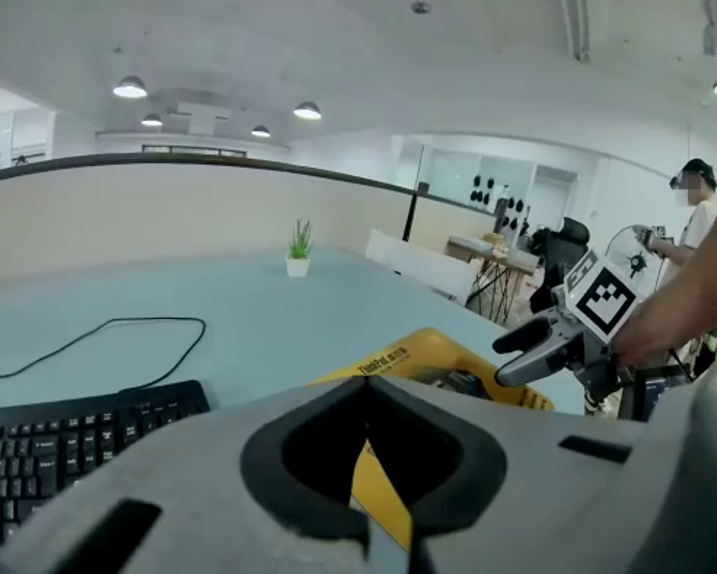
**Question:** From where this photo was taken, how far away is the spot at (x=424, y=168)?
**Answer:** Approximately 4.98 meters

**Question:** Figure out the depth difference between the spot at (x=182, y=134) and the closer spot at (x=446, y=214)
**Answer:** Approximately 2.72 meters

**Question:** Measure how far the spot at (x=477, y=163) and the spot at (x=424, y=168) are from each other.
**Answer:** Approximately 1.33 meters

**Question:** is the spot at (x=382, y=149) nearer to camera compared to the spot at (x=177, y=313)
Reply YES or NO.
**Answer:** NO

